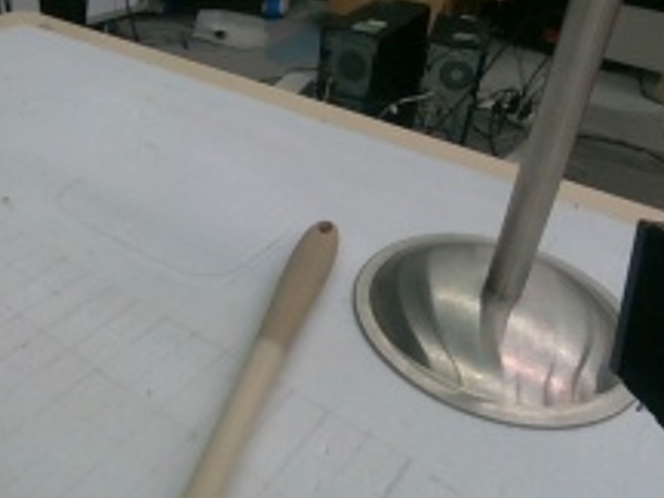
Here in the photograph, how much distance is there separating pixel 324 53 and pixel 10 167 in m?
1.425

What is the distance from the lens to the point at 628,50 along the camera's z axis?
187.0cm

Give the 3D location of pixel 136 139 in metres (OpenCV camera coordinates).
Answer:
(-0.149, -0.084, 0.493)

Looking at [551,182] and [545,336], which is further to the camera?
[545,336]

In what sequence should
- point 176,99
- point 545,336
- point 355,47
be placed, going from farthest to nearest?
point 355,47 > point 176,99 > point 545,336

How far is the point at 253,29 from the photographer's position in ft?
9.053

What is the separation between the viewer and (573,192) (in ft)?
1.702

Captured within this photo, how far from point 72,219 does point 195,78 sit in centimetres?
25.3

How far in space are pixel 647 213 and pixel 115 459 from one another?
1.320 feet

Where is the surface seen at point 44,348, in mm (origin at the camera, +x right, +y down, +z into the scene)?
(-138, 48, 305)

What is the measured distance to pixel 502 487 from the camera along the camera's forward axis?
0.931ft

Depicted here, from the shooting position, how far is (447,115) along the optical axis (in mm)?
1836

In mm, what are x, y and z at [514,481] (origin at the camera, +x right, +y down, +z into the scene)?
(71, 93, 286)

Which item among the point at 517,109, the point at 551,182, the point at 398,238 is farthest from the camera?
the point at 517,109

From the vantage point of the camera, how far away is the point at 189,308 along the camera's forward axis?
0.344m

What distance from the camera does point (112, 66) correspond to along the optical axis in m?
0.610

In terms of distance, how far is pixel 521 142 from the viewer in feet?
6.618

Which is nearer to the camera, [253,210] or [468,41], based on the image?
[253,210]

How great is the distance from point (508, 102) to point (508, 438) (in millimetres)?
2014

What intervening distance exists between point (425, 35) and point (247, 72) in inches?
30.24

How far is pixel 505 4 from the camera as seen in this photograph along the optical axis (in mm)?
2595

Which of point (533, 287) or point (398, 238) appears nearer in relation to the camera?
point (533, 287)

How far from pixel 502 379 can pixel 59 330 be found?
0.696 ft
